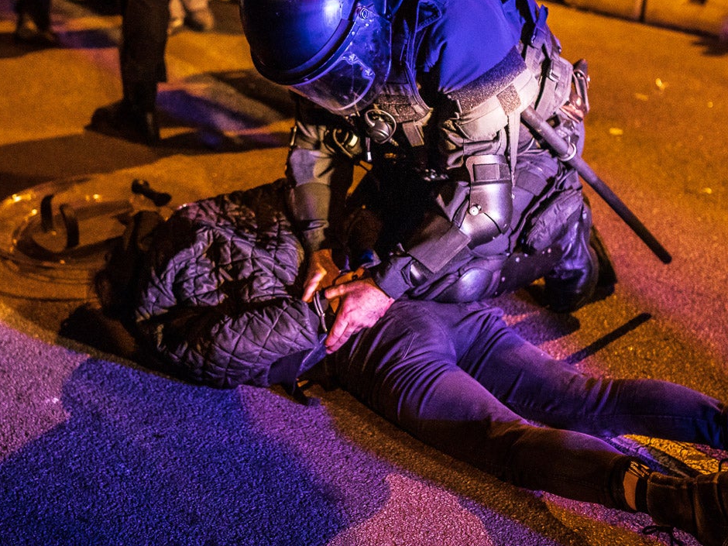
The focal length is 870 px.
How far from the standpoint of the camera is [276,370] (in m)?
2.58

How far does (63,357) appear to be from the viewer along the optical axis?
9.32 ft

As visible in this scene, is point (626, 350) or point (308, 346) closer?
point (308, 346)

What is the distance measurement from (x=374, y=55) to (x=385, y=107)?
0.22m

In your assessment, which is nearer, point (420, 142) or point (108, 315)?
point (420, 142)

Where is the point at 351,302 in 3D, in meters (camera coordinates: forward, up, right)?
(2.40, -0.08, -0.03)

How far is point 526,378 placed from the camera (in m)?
2.49

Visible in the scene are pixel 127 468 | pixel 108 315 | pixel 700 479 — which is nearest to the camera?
pixel 700 479

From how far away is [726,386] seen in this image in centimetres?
291

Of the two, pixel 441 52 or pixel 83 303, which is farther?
pixel 83 303

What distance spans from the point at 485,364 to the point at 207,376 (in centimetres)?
82

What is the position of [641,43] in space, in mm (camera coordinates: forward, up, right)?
(6475, 1688, 2034)

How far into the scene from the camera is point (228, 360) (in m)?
2.53

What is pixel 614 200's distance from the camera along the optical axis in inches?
121

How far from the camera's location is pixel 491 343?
2571mm

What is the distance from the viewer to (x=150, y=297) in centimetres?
272

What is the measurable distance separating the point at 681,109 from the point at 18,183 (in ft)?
12.4

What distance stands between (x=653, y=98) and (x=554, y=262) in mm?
3000

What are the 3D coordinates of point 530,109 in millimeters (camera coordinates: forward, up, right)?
(2601, 486, 493)

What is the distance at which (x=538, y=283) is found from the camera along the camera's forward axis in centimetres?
337

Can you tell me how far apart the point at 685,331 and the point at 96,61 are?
4166 mm

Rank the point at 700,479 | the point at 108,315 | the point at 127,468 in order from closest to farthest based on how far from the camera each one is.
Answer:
the point at 700,479 → the point at 127,468 → the point at 108,315

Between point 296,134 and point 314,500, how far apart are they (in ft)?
3.74
